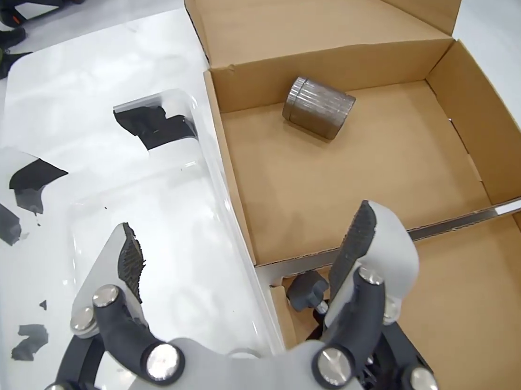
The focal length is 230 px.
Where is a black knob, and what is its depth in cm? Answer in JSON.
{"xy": [308, 288], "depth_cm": 15.8}
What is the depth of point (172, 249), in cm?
24.9
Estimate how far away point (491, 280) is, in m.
0.226
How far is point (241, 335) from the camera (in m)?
0.223
